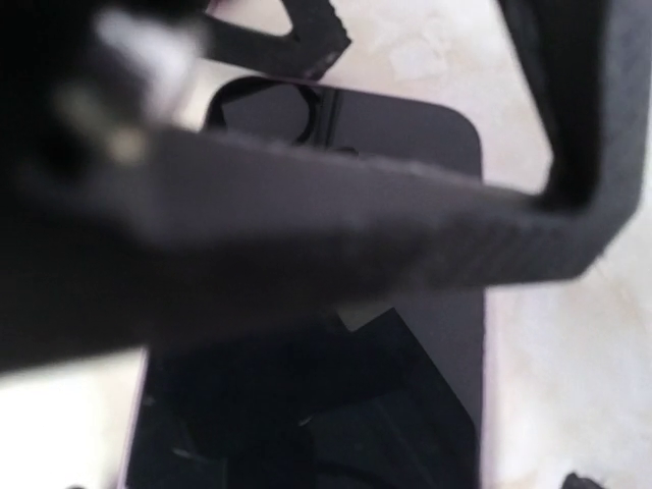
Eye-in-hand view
Need to know the nearer one: the surface at x=297, y=43 or the surface at x=471, y=436.
Answer:
the surface at x=471, y=436
what is distance of the surface at x=196, y=462 to the camera
Answer:
10.1 cm
The surface at x=303, y=92 — depth?
Answer:
13.6 cm
